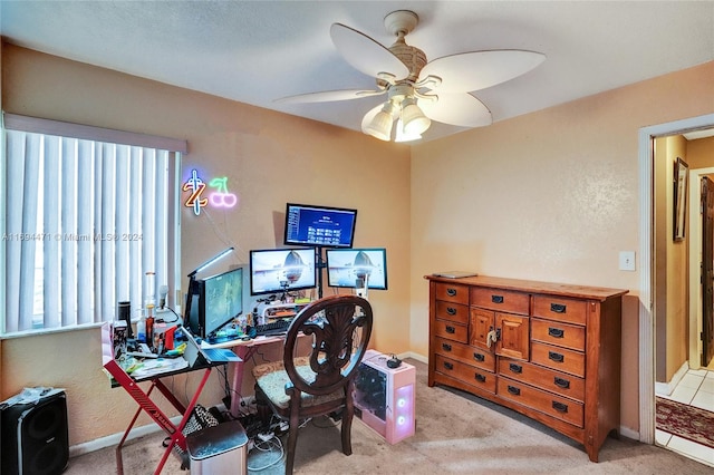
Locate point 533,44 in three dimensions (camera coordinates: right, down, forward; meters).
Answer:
(0.96, -1.05, 1.88)

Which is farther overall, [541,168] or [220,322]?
[541,168]

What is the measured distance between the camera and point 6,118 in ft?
6.31

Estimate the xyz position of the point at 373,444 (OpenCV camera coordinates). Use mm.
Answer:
(106, 1356, 2270)

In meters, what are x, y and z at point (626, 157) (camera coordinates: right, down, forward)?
(1.86, -0.55, 2.39)

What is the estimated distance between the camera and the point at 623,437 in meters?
2.35

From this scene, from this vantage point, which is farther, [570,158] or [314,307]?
[570,158]

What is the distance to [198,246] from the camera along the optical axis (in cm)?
259

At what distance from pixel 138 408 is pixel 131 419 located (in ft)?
0.37

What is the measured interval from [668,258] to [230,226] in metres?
3.74

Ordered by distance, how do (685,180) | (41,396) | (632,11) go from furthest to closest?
(685,180)
(41,396)
(632,11)

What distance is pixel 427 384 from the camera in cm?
314

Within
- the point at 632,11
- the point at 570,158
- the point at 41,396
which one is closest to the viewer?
the point at 632,11

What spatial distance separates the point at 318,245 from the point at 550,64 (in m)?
2.12

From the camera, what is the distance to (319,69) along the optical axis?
217 cm

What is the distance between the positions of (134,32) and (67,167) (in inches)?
37.2

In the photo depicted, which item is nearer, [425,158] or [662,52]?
[662,52]

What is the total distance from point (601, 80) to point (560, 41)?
707 mm

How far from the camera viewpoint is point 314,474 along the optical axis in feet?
6.46

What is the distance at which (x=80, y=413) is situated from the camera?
7.04 feet

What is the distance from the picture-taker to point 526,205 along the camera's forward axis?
2939mm

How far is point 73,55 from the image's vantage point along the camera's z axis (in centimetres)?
206

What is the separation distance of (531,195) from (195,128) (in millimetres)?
2720
